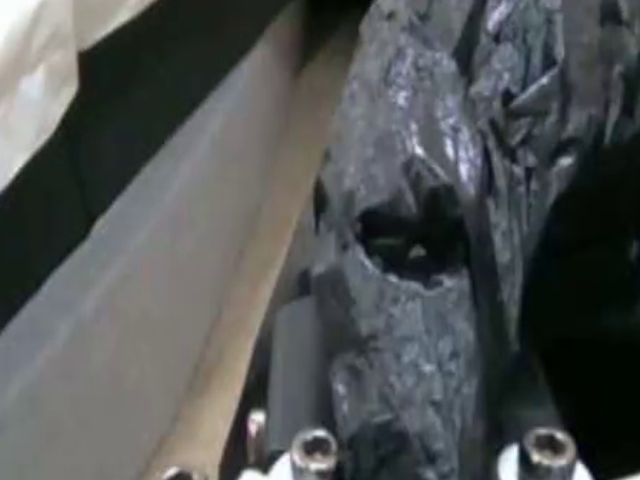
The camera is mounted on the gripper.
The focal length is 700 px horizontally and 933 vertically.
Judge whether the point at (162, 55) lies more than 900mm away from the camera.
no
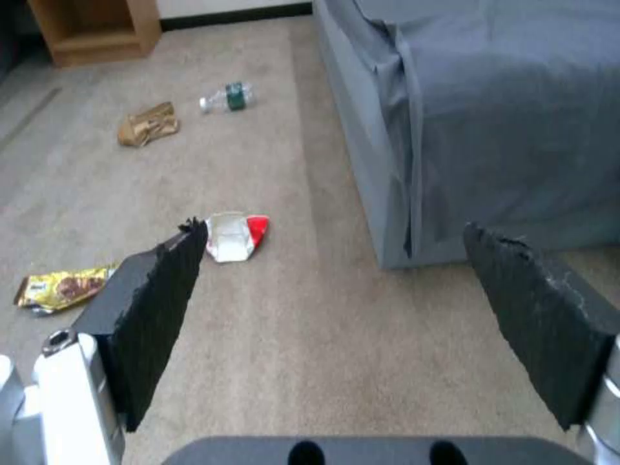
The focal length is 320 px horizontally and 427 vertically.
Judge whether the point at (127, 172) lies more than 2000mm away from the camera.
no
